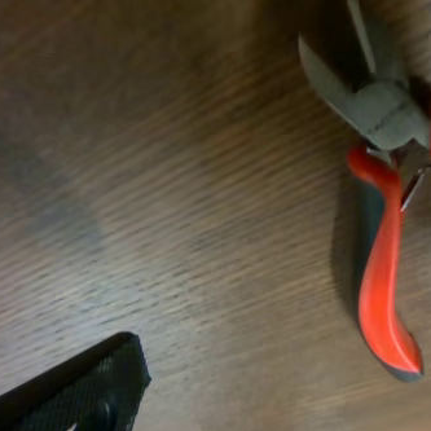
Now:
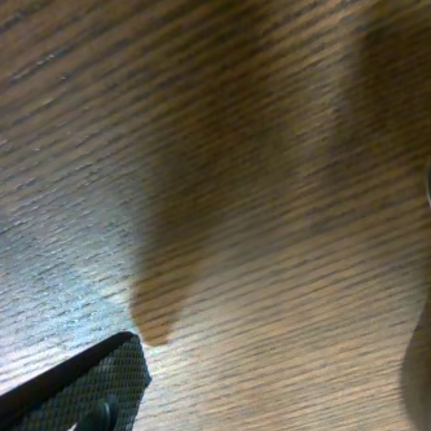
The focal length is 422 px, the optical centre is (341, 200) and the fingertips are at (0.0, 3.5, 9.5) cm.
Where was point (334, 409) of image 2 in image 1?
[279, 305]
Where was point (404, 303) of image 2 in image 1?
[320, 191]
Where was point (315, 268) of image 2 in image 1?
[236, 157]
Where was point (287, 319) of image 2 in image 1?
[221, 211]
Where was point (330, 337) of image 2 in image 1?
[261, 228]
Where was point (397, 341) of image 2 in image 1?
[322, 231]
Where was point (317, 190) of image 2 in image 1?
[223, 80]
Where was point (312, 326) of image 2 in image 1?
[243, 217]
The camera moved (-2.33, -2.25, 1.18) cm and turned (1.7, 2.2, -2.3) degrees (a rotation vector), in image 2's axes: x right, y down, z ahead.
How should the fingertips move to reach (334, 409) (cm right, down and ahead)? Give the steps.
Match in image 1: (279, 305)
Lens distortion: small
Without the rotation = (279, 305) rotated by (-1.7, -2.2, 2.3) degrees = (257, 316)
Disparity in y = 316 - 409 = -93 px
Pixels from centre = 316 - 200 = 116 px
Depth = (focal length × move down - pixels from centre × move ahead) / disparity = (422 × (-2.25) - 116 × 1.18) / (-93) = (-949.5 - 136.88) / (-93) = -1086.38 / (-93) = 11.7 cm
Right of the camera = (x - centre x) × depth / focal length = (334 - 341) × 11.7 / 422 = -0.2 cm
Down from the camera = (y - centre y) × depth / focal length = (409 - 200) × 11.7 / 422 = 5.8 cm
Offset = (right, down, depth) - fingertips = (-0.2, 5.8, 11.7) - (0.0, 3.5, 9.5) = (-0.2, 2.3, 2.2) cm
Would closing now pinch that exact spot? no
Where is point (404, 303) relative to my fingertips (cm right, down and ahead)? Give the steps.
Match in image 1: (320, 191)
Lens distortion: small
Without the rotation = (320, 191) rotated by (-1.7, -2.2, 2.3) degrees = (304, 202)
Disparity in y = 202 - 303 = -101 px
Pixels from centre = 202 - 200 = 2 px
Depth = (focal length × move down - pixels from centre × move ahead) / disparity = (422 × (-2.25) - 2 × 1.18) / (-101) = (-949.5 - 2.36) / (-101) = -951.86 / (-101) = 9.4 cm
Right of the camera = (x - centre x) × depth / focal length = (404 - 341) × 9.4 / 422 = 1.4 cm
Down from the camera = (y - centre y) × depth / focal length = (303 - 200) × 9.4 / 422 = 2.3 cm
Offset = (right, down, depth) - fingertips = (1.4, 2.3, 9.4) - (0.0, 3.5, 9.5) = (1.4, -1.2, -0.1) cm
Would closing now pinch that exact spot? maybe
